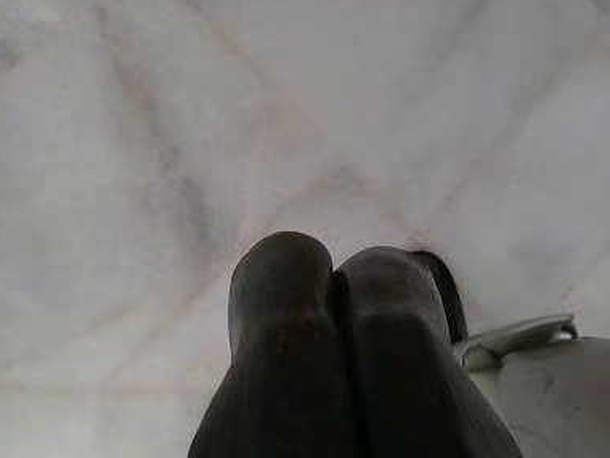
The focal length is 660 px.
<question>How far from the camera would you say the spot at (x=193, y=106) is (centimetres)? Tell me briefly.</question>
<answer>The distance from the camera to the spot at (x=193, y=106) is 64.7 cm.</answer>
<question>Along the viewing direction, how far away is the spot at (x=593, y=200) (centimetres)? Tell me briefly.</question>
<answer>From where the picture was taken, the spot at (x=593, y=200) is about 64.3 cm away.</answer>
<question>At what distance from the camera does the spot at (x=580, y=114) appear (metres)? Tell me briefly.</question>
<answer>In this image, the depth of the spot at (x=580, y=114) is roughly 0.646 m.</answer>
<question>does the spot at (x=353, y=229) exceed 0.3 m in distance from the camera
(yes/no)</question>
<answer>yes</answer>
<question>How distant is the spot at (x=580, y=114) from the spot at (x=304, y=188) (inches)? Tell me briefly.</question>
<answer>Measured point to point, the spot at (x=304, y=188) and the spot at (x=580, y=114) are 11.0 in apart.</answer>
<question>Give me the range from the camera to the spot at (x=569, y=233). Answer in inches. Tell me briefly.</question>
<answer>From where the picture was taken, the spot at (x=569, y=233) is about 25.3 in away.</answer>
